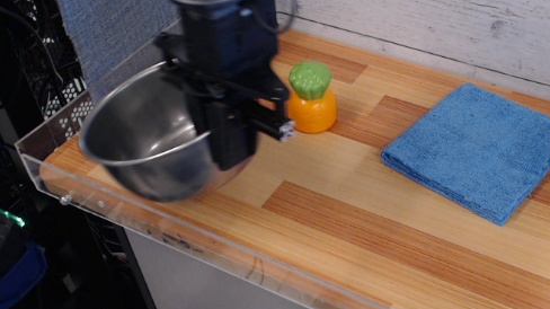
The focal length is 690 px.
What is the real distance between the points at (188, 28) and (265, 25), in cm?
4.1
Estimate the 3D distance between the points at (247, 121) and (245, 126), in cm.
0.8
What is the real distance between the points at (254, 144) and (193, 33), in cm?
8.0
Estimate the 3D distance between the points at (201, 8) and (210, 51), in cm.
2.7
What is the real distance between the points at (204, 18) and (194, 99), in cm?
5.6
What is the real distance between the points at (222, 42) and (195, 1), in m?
0.027
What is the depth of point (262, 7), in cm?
36.7
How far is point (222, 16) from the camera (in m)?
0.348
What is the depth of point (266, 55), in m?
0.383
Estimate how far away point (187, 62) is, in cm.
38.0
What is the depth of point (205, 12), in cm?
34.4
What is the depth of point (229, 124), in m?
0.378
